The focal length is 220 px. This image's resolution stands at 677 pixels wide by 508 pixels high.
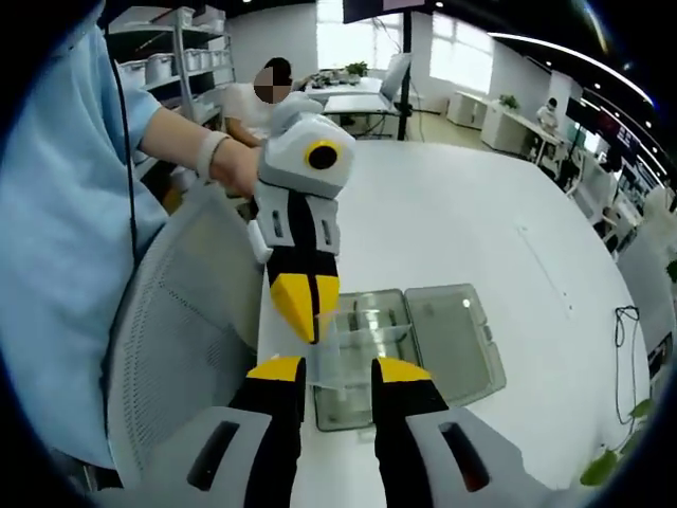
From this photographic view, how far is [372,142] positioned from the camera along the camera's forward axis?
70.1 cm

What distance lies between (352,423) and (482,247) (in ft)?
1.270

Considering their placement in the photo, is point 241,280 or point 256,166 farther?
point 241,280

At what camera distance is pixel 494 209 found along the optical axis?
1.525 ft

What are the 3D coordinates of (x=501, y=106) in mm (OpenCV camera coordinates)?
(2828, -2644, 2411)

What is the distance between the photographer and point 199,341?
0.774 ft

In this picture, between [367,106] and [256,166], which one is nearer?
[256,166]

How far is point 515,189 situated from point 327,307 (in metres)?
0.750

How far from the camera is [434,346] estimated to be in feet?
0.789

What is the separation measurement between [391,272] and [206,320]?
0.934 ft

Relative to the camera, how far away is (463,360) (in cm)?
22.6

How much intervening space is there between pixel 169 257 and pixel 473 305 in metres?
0.410

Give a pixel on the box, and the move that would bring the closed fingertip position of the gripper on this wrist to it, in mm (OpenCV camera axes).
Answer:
(344, 409), offset (2, 115, 95)

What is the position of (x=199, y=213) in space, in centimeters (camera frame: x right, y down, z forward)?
(-19.8, -6.4, 26.8)

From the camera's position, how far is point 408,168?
57.4 cm

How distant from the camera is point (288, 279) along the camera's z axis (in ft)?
0.474

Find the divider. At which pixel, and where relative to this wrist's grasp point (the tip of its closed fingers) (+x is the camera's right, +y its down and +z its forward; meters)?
(330, 344), offset (-0.009, -0.009, 0.005)

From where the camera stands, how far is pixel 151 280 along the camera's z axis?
0.190 metres

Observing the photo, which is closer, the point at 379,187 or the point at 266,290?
the point at 266,290
